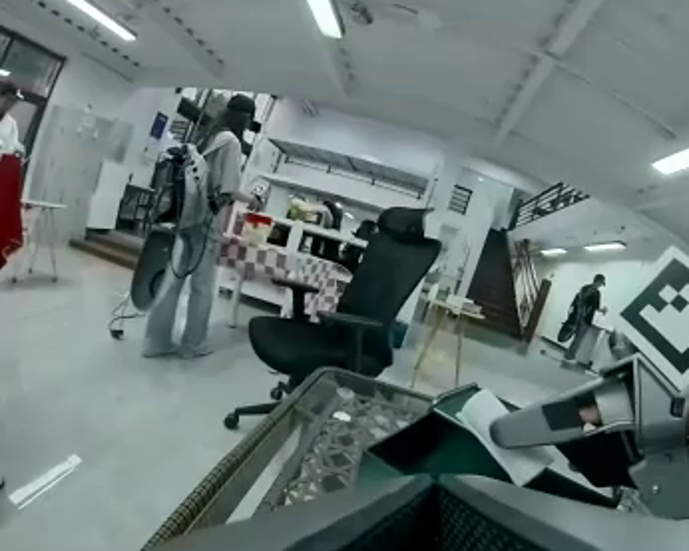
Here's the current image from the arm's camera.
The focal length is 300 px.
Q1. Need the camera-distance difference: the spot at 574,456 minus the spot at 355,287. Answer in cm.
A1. -135.4 cm

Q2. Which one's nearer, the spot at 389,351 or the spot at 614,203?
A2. the spot at 389,351

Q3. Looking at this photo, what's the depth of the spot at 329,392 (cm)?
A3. 47.7 cm

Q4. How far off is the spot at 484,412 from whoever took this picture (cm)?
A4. 19.1 cm

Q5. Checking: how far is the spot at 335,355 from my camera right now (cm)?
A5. 109.1 cm

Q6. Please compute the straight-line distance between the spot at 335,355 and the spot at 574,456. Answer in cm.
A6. 98.1 cm

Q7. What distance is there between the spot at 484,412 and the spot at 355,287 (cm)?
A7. 130.9 cm

